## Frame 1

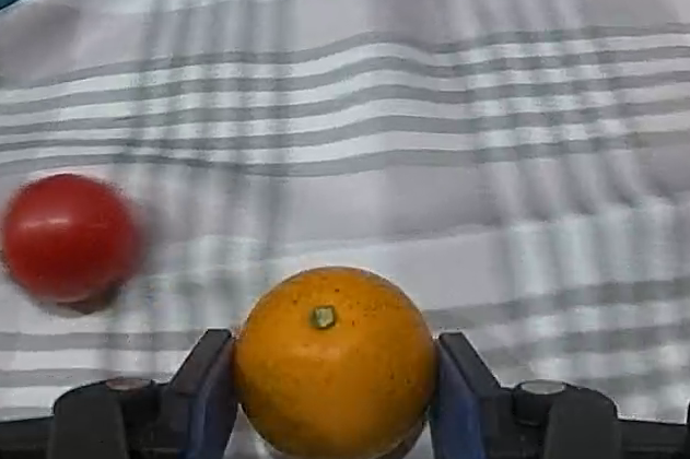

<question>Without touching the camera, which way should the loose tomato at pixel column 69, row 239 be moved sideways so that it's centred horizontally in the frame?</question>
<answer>Right.</answer>
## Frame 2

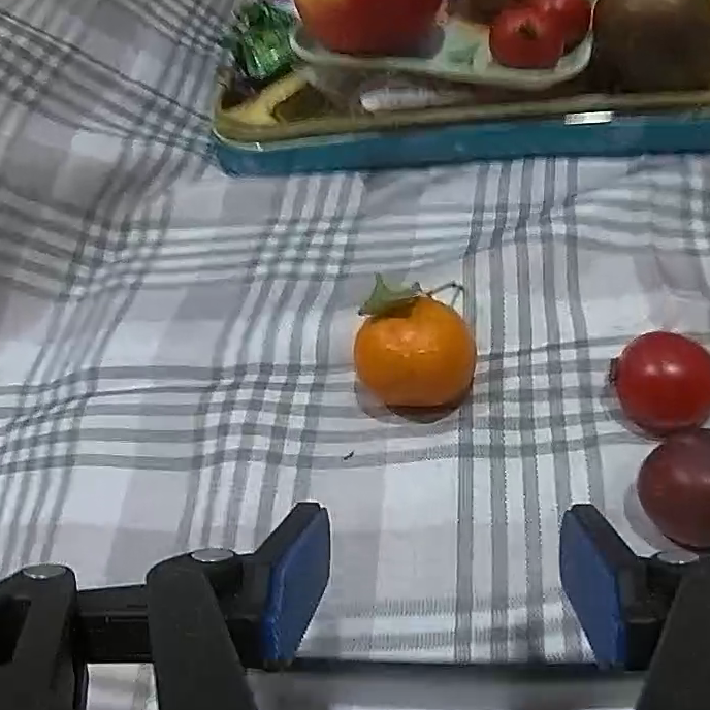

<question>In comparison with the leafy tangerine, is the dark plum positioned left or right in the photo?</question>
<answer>Right.</answer>
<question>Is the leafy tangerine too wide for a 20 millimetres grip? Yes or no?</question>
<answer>Yes.</answer>
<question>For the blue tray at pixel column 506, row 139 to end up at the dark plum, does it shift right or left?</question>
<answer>Right.</answer>
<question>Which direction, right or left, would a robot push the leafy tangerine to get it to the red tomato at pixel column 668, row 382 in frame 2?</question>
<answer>Right.</answer>
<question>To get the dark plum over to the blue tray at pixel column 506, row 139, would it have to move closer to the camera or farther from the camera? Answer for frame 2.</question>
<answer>Farther.</answer>
